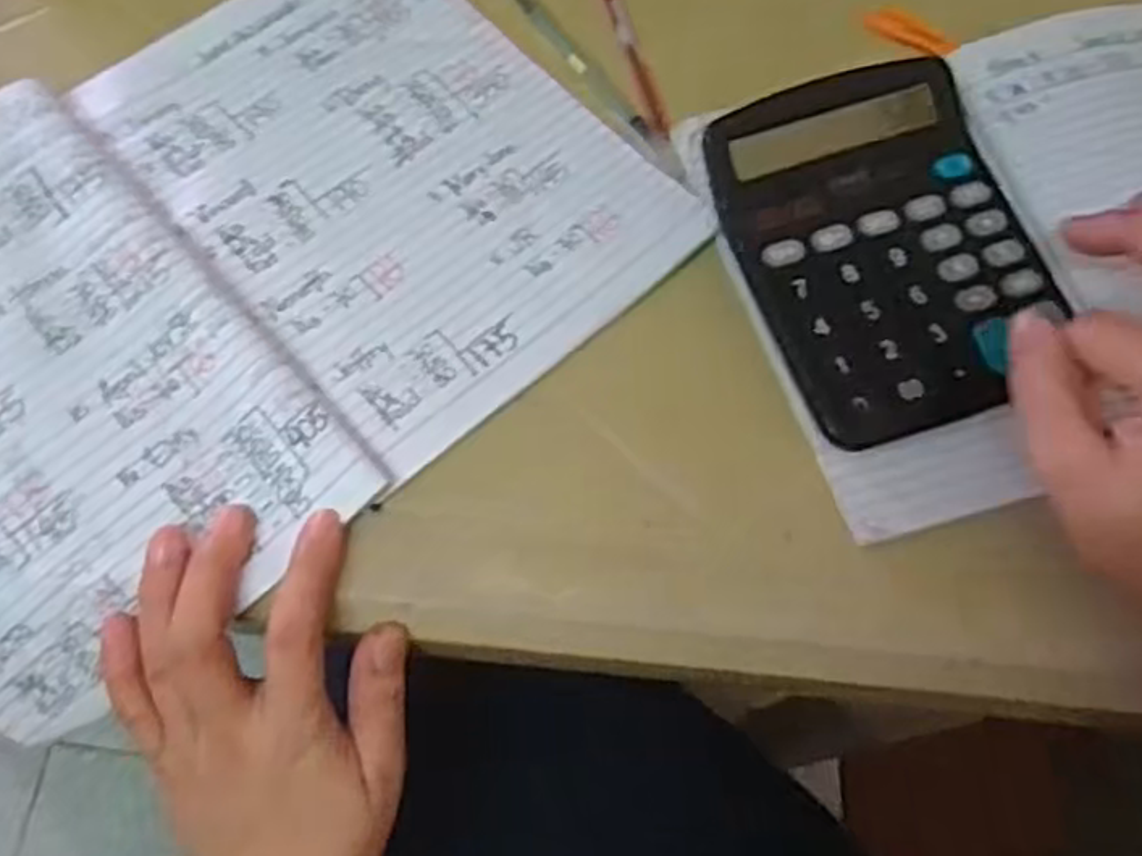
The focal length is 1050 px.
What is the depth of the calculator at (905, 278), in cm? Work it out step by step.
Edge pixels: (802, 82), (971, 419)
True span: about 15.2 cm
Span in pixels = sqrt((971 - 802)^2 + (419 - 82)^2) = 377 px
Depth = focal length * true span / span in pixels = 1050 * 15.2 / 377 = 42.3 cm
